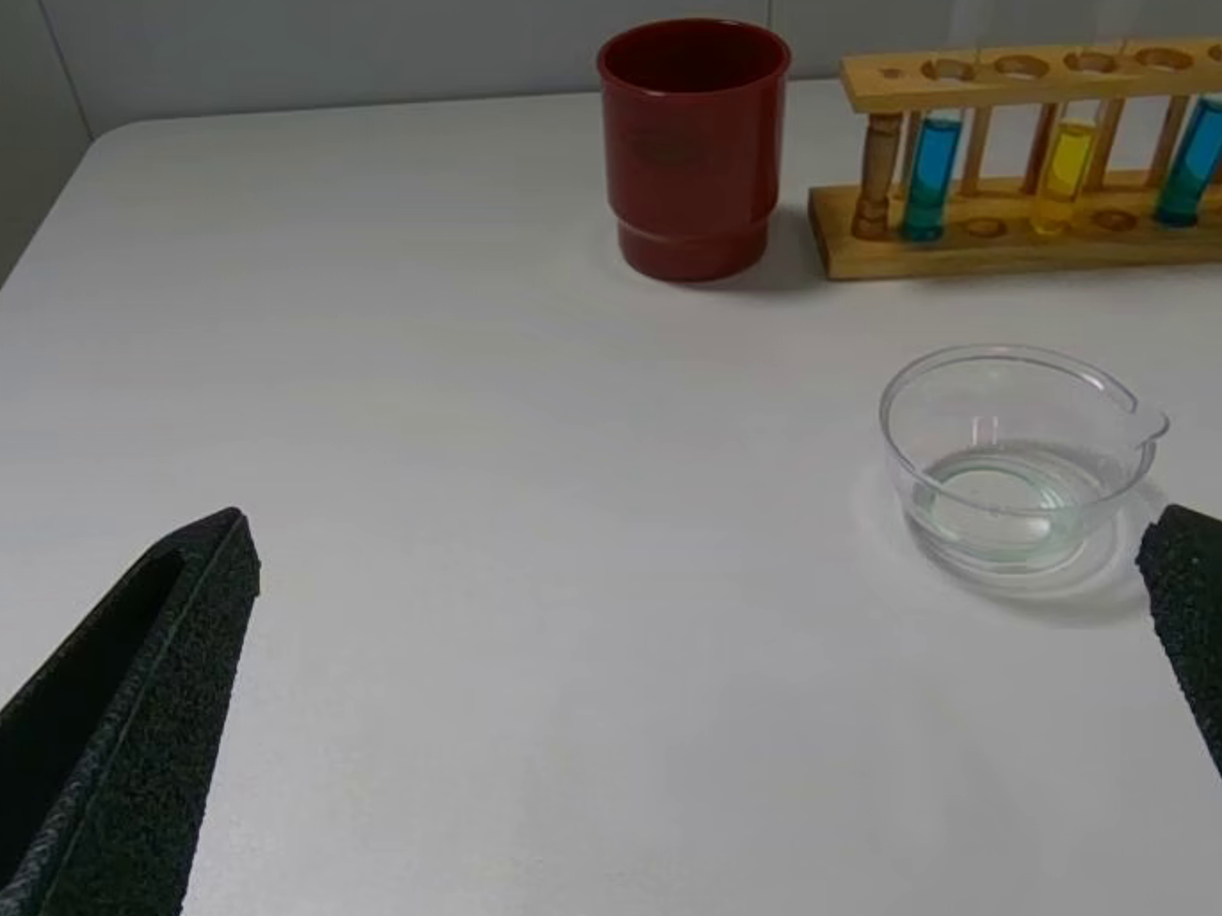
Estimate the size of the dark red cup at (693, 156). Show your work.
Physical span ≈ 11.6 cm
Edge pixels: (693, 18), (693, 283)
Span in the image = 283 − 18 = 265 px
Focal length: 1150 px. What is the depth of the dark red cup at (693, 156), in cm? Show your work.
Distance from the camera = focal length × physical span / span in the image = 1150 × 11.6 / 265 = 50.3 cm
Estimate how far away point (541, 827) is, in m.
0.324
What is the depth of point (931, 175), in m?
0.490
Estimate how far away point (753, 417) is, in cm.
44.8
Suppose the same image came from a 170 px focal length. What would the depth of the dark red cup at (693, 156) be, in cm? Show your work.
Distance from the camera = focal length × physical span / span in the image = 170 × 11.6 / 265 = 7.4 cm
